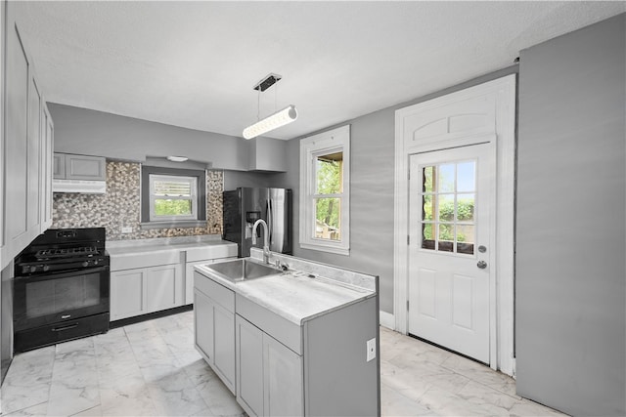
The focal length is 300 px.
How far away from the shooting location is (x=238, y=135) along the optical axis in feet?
15.1

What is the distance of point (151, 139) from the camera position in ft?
12.6

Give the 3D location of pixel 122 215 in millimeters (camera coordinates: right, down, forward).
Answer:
(-2550, 92, 3967)

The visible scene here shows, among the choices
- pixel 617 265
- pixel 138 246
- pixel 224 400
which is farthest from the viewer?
pixel 138 246

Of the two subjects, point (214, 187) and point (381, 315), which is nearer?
point (381, 315)

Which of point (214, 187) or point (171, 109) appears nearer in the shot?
point (171, 109)

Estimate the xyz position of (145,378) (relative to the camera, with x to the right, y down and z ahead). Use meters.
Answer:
(-1.37, 1.39, 2.42)

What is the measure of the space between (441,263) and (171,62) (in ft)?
9.74

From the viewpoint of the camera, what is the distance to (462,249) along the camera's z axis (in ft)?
9.12

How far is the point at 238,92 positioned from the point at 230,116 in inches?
32.2

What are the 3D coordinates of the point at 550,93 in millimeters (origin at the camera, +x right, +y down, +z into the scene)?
(1637, -797, 2043)

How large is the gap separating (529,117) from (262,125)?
199cm

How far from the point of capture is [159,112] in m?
3.51

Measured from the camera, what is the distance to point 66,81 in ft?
8.74

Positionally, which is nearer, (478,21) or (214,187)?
(478,21)

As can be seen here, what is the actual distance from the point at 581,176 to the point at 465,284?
1273 millimetres

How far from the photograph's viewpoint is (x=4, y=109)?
958 mm

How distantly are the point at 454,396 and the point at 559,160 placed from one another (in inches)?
72.4

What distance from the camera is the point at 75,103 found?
3205mm

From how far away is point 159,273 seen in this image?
3.70m

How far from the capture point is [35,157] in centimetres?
167

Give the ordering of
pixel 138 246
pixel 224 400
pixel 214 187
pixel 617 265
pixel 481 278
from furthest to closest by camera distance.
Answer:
pixel 214 187 → pixel 138 246 → pixel 481 278 → pixel 224 400 → pixel 617 265

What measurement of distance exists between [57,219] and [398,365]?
13.4ft
